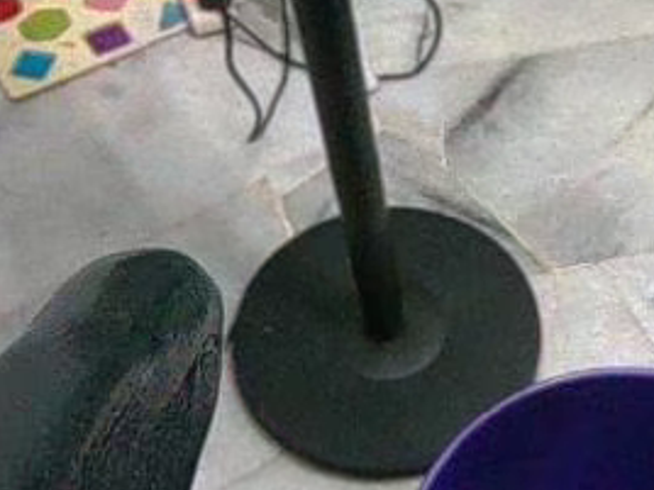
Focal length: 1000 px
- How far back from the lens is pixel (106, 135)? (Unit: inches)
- About 44.3 in
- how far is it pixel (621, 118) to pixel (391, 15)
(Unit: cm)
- About 30.7 cm
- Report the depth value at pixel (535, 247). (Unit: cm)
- About 97.8 cm
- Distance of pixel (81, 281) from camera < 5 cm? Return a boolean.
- False
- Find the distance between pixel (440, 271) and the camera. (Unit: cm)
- About 95.4 cm
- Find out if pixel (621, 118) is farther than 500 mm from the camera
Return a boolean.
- True
